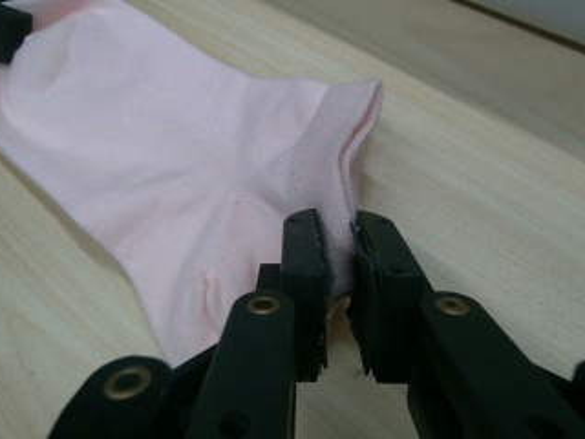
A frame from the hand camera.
Of the pair the surface at (286, 172) and the surface at (350, 41), the one farther out is the surface at (350, 41).
Of the pair the surface at (417, 348) and the surface at (75, 236), the one farther out is the surface at (75, 236).
Of the pair the surface at (119, 116) and the surface at (415, 242), the one farther out is the surface at (119, 116).
The distance between the lens and the surface at (245, 79) is 5.9in.
Taking depth into account, the surface at (245, 79) and the surface at (119, 116) are 2.0in apart.
